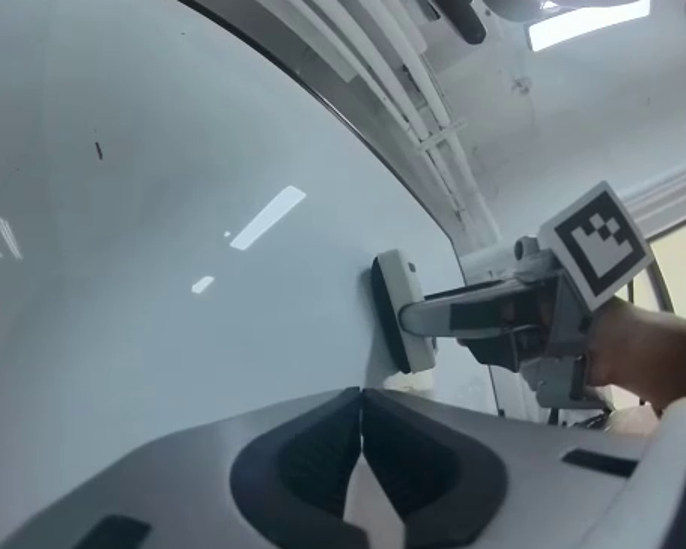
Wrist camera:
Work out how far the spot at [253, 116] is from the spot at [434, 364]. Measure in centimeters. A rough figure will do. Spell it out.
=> twenty-seven centimetres
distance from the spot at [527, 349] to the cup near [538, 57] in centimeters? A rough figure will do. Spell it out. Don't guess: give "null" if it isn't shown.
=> null
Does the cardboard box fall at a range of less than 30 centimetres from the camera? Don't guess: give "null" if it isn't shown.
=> null
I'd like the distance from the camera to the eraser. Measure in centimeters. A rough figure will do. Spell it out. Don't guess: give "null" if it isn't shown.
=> twenty centimetres
